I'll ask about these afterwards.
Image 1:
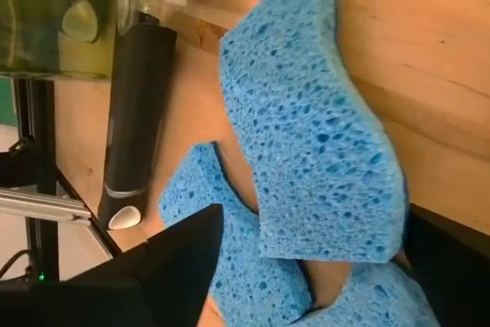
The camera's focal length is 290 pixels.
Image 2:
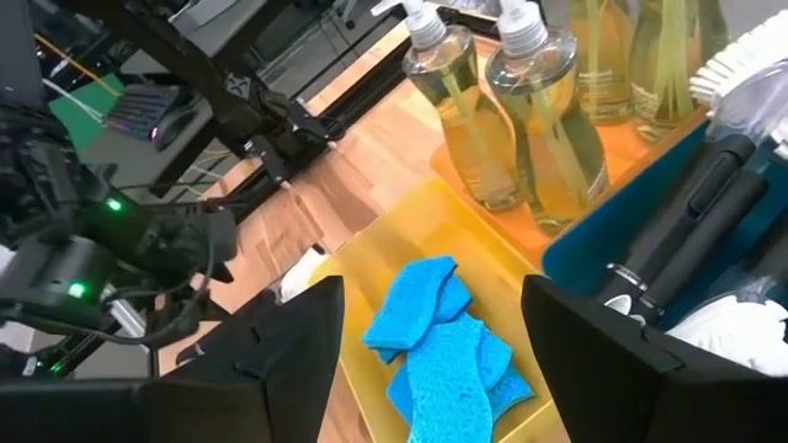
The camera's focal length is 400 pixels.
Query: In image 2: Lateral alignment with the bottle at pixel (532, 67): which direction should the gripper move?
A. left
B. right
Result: B. right
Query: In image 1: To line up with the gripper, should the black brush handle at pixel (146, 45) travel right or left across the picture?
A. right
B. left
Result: A. right
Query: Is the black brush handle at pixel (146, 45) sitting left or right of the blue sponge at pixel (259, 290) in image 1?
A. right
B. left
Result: B. left
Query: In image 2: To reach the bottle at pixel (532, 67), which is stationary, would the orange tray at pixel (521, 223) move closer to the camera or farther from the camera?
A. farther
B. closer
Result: B. closer
